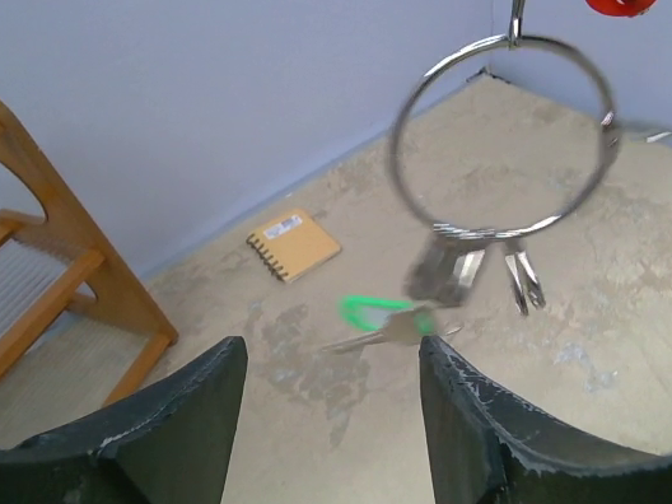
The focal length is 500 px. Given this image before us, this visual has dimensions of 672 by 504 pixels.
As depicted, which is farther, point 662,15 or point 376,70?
point 376,70

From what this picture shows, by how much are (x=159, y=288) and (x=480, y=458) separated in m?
0.608

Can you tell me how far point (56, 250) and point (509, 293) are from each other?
46.0 cm

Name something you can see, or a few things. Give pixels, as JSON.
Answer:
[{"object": "thin silver wire keyring", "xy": [495, 231]}, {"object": "small silver keys", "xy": [455, 274]}]

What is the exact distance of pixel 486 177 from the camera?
0.659 meters

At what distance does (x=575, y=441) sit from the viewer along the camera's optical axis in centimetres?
6.9

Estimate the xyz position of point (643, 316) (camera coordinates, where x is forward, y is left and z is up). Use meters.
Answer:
(0.476, -0.307, -0.064)

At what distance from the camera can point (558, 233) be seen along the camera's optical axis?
0.570 m

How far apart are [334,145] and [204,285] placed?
0.969 ft

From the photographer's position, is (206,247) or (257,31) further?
(206,247)

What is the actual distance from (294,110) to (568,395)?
493 mm

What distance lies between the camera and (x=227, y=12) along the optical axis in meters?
0.573

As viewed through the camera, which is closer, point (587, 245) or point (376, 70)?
point (587, 245)

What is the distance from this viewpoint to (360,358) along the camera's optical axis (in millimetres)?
507

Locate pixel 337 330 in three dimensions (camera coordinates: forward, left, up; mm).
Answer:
(536, -2, -85)

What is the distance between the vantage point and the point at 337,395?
0.483 m

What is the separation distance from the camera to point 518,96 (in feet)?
2.547

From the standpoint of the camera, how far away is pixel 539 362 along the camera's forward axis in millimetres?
466
